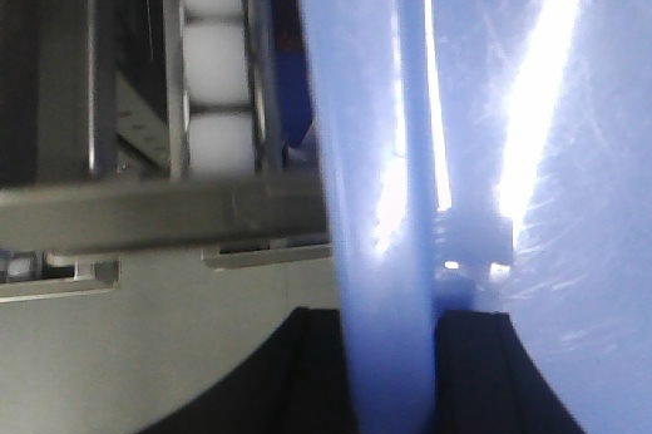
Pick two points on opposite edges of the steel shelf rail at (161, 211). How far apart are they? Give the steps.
Real span ≈ 2.8 cm
Endpoints: (160, 180), (164, 247)
Apparent span = √((164 − 160)² + (247 − 180)²) = 67 px
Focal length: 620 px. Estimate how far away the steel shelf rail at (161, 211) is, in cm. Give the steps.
Distance = focal length × real span / apparent span = 620 × 2.8 / 67 = 25.9 cm
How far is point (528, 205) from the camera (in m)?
0.143
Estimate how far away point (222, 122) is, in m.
0.256
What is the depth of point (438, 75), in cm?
13.3
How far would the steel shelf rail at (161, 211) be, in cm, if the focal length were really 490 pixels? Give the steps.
Distance = focal length × real span / apparent span = 490 × 2.8 / 67 = 20.5 cm
